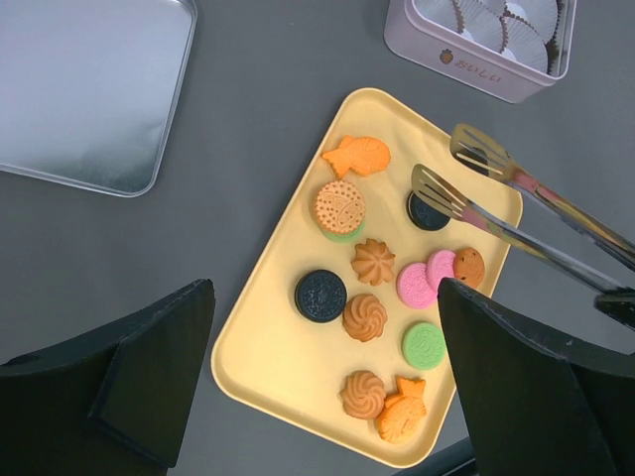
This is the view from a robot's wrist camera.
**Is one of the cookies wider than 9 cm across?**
No.

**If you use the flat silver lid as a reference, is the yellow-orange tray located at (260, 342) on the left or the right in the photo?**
Right.

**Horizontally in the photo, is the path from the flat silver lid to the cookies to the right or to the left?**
Right.

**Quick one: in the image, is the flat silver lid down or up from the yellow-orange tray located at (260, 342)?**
Up.

